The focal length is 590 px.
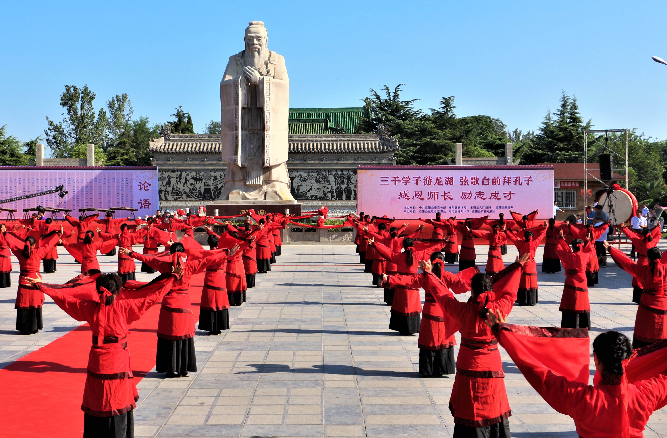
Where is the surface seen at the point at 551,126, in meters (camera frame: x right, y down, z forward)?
(13.16, -5.57, 35.88)

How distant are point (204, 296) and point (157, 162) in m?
20.0

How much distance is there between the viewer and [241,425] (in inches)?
204

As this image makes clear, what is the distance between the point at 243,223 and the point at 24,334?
38.9 ft

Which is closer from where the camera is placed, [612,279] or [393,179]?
[612,279]

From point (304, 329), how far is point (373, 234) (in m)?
3.59

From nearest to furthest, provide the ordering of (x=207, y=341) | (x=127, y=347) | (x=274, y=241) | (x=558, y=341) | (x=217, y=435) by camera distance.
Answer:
(x=558, y=341) < (x=217, y=435) < (x=127, y=347) < (x=207, y=341) < (x=274, y=241)

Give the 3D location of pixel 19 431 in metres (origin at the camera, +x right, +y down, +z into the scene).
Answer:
(-2.66, 1.80, 4.98)

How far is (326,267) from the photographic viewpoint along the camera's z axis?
1629 centimetres

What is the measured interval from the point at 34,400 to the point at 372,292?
7.61 meters

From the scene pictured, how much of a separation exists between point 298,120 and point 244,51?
1985 centimetres

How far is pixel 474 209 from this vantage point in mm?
24120

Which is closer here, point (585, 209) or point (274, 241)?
point (274, 241)

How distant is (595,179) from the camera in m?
27.6

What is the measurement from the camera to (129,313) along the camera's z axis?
4.64 meters

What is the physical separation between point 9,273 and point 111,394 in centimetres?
1028

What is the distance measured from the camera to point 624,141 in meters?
47.5

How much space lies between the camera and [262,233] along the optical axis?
42.2 ft

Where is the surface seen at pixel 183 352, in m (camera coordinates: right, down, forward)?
(-1.68, 1.50, 6.61)

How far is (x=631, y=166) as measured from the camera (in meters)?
41.3

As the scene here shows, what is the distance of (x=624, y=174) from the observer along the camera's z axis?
105 feet

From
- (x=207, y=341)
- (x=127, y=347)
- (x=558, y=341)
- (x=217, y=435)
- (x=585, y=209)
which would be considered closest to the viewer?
(x=558, y=341)

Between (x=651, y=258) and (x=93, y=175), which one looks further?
(x=93, y=175)
